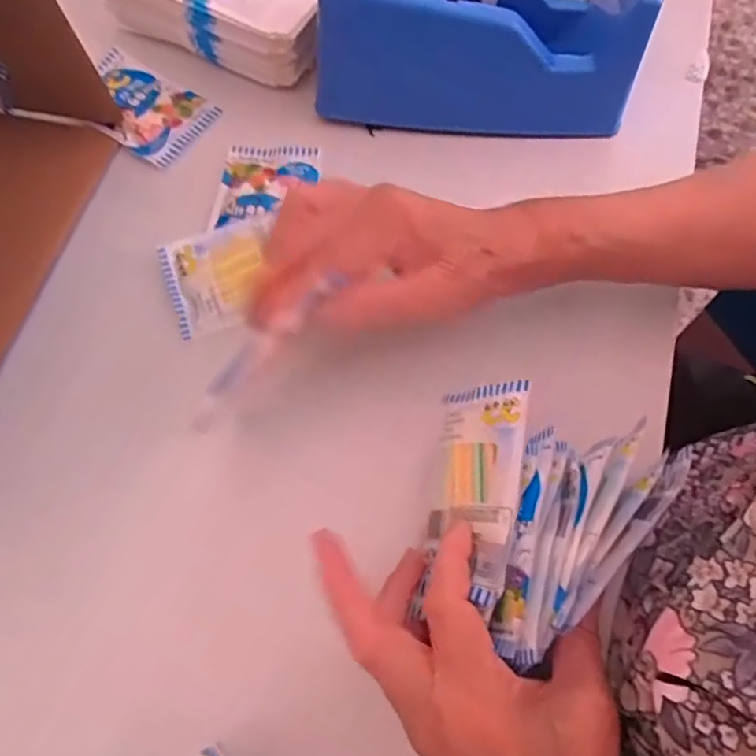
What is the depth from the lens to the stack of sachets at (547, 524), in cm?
29.0
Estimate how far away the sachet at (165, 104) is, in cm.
44.0
